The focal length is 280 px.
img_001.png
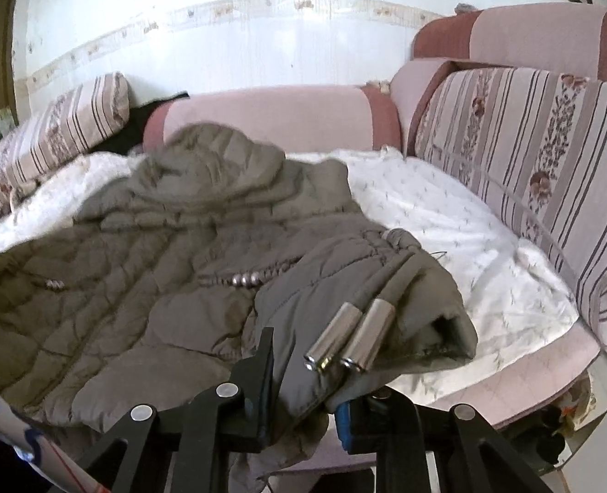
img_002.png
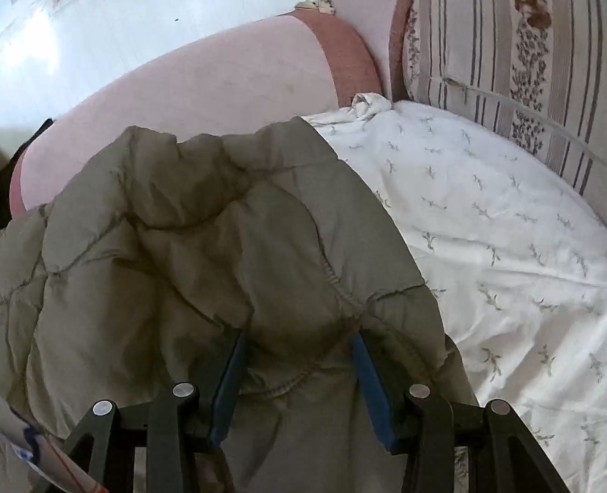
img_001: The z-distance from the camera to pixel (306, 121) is thirty inches.
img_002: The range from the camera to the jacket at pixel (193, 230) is five inches.
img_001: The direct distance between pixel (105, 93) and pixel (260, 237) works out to thirty-three inches.
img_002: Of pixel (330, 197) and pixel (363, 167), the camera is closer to pixel (330, 197).
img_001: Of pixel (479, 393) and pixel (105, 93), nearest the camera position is pixel (479, 393).
